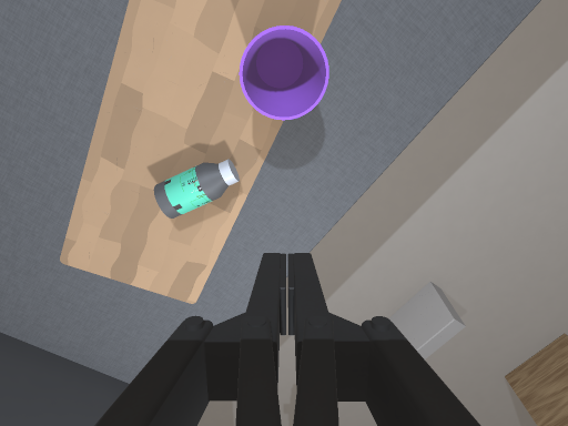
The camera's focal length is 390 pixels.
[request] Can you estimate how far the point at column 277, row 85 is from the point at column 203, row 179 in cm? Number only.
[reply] 14.0
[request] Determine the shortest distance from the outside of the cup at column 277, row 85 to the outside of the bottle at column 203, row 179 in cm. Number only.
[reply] 9.0
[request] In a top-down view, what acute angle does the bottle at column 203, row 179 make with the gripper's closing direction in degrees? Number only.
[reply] 24
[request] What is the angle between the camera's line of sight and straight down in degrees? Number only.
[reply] 28
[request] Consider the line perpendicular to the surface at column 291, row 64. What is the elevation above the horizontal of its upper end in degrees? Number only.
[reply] 90
